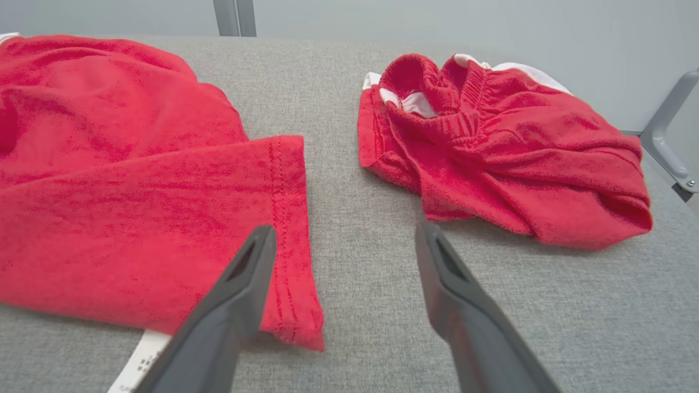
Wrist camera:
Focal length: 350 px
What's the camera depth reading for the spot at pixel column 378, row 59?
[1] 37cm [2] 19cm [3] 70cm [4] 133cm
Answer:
1
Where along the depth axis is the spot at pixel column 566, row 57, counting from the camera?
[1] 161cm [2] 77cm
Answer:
2
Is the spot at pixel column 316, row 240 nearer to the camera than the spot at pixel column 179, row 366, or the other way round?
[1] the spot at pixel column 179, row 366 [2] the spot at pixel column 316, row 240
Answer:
1
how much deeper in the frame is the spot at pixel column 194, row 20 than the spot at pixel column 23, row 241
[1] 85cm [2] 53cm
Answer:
2
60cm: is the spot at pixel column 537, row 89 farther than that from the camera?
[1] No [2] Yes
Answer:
1
